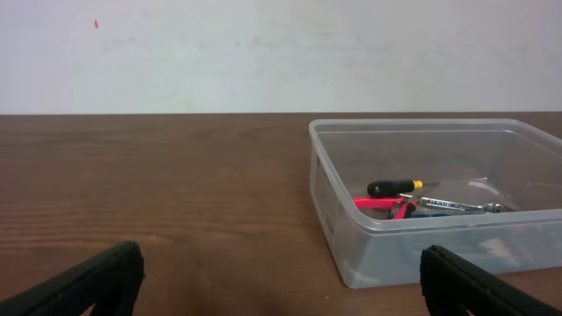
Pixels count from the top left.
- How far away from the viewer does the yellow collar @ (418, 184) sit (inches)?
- 15.3 in
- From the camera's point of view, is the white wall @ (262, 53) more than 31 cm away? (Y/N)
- Y
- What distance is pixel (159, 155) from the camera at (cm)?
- 44.7 cm
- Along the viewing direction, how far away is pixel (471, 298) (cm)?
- 7.1 cm
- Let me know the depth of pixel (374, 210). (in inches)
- 14.5 in
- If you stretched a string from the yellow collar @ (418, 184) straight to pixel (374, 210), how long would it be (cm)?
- 7.6 cm
